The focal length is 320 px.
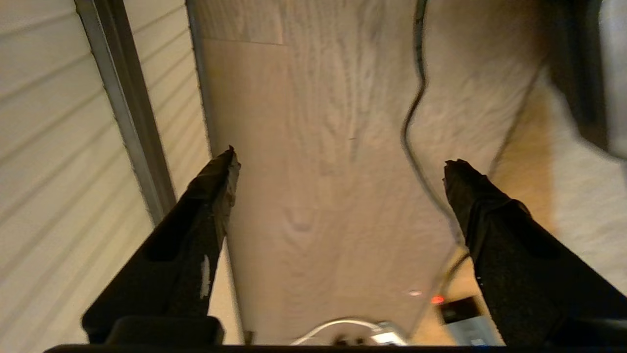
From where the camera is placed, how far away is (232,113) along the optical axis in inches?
19.32

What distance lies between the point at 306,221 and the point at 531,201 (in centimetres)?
41.3

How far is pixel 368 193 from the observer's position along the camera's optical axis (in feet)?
1.943

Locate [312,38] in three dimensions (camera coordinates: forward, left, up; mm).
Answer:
(425, 4, 187)

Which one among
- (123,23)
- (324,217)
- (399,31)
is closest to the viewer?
(123,23)

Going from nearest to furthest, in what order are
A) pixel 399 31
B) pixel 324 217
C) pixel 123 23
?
pixel 123 23 < pixel 399 31 < pixel 324 217

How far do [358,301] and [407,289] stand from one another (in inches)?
5.15

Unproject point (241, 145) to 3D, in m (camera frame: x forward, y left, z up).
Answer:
(0.529, 0.121, 0.056)

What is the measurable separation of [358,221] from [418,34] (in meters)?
0.355

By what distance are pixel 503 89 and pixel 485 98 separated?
0.025 meters

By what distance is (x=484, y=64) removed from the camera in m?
0.436

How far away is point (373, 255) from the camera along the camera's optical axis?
2.311 feet

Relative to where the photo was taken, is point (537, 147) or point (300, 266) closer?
point (537, 147)

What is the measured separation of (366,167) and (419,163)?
0.290ft

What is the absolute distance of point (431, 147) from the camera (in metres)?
0.524

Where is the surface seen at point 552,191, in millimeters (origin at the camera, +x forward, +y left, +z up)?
(553, -411, -21)

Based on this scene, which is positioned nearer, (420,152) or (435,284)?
(420,152)

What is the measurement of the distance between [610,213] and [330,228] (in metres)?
0.502

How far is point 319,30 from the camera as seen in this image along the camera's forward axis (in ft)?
1.375

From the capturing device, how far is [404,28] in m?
0.414

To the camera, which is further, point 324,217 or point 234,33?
point 324,217

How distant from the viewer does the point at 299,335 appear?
945 millimetres

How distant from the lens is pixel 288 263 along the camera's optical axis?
2.397 feet
